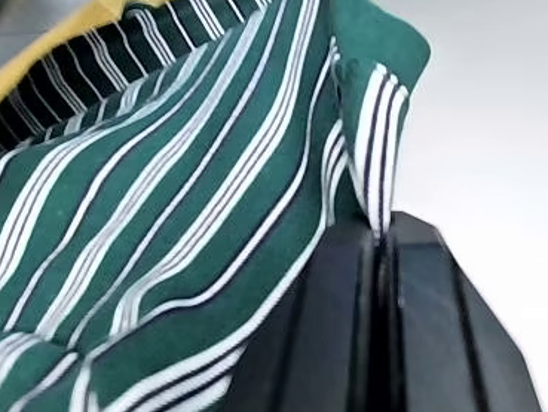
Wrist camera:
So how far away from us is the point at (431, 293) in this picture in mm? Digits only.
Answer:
66
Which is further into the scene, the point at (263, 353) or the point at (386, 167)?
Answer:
point at (386, 167)
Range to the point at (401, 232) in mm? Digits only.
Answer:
78
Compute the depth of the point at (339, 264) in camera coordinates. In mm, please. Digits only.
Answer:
73
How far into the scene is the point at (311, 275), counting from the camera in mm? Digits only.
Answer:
72
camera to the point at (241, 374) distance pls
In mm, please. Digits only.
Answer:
66
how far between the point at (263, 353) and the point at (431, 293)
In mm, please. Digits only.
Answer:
26
